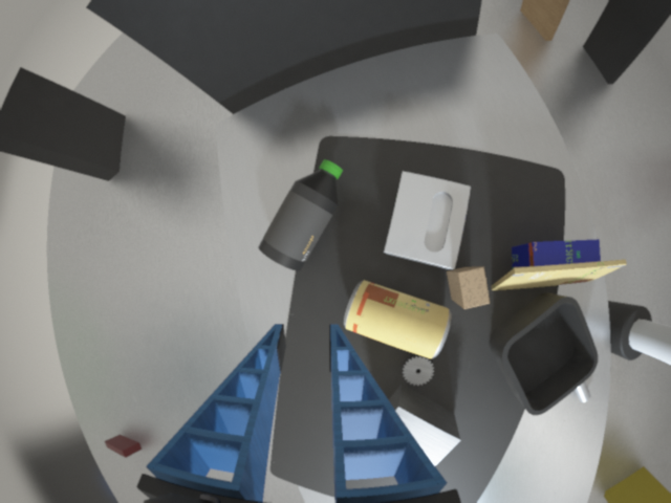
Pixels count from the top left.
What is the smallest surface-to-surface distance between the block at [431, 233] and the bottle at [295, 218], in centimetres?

7.7

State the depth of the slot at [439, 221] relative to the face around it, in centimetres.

1.0

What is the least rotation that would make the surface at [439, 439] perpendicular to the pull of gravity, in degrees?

0

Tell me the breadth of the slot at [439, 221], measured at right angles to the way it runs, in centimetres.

2.4

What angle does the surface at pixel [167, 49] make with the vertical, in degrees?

0

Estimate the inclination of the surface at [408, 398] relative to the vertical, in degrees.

0

